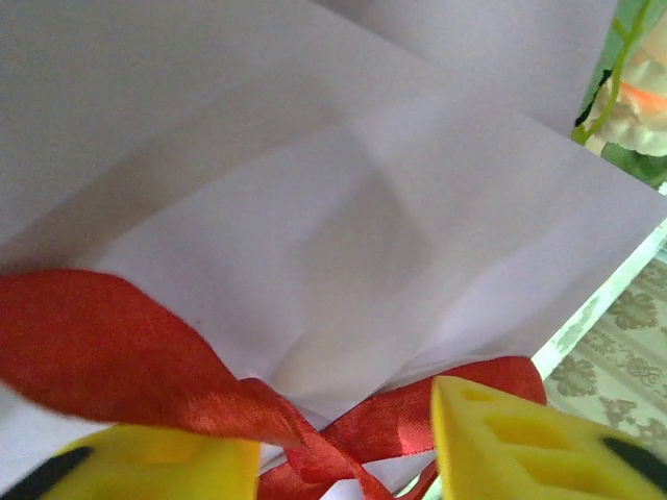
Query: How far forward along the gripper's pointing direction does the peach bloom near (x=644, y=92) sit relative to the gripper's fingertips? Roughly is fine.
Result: Roughly 0.06 m.
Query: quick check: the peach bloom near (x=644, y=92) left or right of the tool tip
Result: Right.
